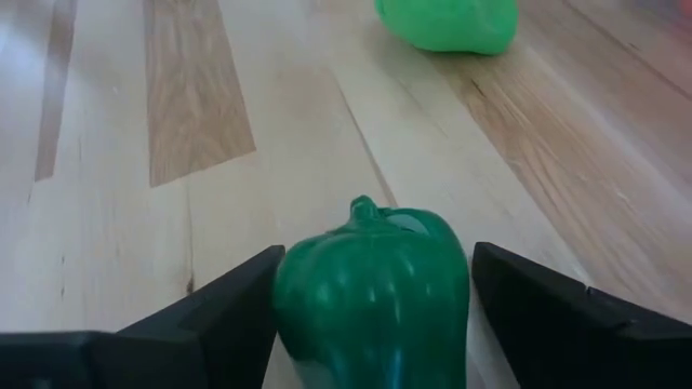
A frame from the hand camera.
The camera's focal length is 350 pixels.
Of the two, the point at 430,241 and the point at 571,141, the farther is the point at 571,141.
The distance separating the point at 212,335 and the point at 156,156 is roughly 11.7 cm.
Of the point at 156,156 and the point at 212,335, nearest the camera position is the point at 212,335.
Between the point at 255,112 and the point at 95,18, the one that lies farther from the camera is the point at 95,18.
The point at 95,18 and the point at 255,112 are 15.1 cm apart.
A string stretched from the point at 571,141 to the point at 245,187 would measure 12.5 cm.
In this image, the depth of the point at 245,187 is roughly 13.9 cm.
